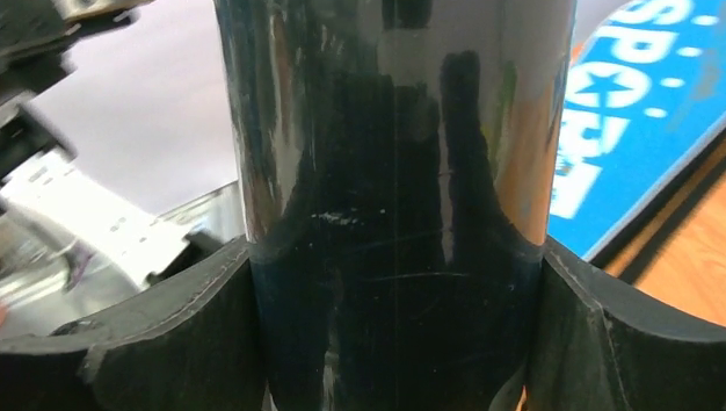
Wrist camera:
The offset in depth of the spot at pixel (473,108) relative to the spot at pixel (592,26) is -27 inches.
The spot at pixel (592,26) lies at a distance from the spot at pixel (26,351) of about 34 inches.
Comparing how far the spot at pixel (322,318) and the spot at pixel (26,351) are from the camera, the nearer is the spot at pixel (26,351).
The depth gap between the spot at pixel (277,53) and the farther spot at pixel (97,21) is 5 inches.
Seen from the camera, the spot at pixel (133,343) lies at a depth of 3 inches.
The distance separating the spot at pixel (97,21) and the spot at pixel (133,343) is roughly 7 inches.
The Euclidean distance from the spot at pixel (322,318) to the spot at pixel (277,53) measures 2 inches.
